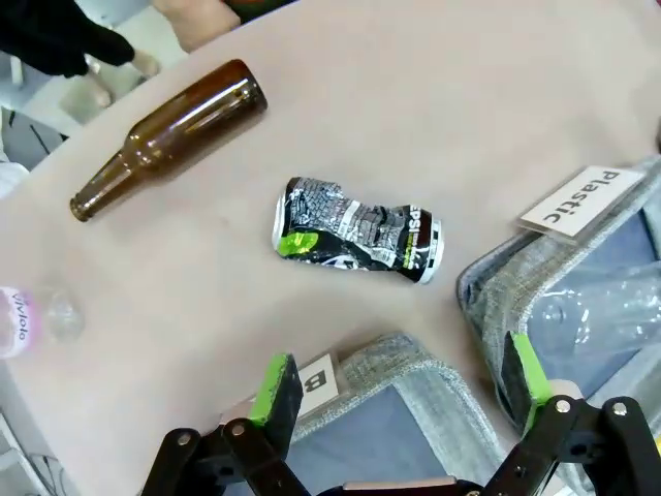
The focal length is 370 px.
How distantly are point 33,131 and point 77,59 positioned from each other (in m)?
0.71

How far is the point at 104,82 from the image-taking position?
3.899 feet

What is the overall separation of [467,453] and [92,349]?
1.201ft

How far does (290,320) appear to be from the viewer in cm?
31.0

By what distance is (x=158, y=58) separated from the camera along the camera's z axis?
1.23 meters

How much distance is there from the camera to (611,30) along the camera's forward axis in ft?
1.10

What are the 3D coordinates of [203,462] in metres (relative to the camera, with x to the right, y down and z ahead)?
(-0.035, 0.058, 0.089)

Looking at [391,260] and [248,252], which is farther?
[248,252]

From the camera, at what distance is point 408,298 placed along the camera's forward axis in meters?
0.31

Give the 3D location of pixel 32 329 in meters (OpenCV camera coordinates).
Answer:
(-0.234, 0.059, 0.223)

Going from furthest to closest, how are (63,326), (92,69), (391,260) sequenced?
(92,69)
(63,326)
(391,260)

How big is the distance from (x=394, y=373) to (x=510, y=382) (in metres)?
0.12

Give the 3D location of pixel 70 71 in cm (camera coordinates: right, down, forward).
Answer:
(-91.9, -64.4, 98.3)

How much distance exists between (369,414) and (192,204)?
23.8cm

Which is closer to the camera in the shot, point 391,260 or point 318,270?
point 391,260

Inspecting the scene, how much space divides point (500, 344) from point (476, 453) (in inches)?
4.74

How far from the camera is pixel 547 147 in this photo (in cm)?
32.4

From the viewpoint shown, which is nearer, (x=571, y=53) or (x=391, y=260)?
(x=391, y=260)

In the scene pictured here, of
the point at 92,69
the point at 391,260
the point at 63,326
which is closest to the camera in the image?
the point at 391,260

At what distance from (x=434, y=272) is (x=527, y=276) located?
0.225 ft

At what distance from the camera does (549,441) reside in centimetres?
7.0

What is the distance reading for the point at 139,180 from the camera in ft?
0.93

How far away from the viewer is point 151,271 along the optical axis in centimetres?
30.9
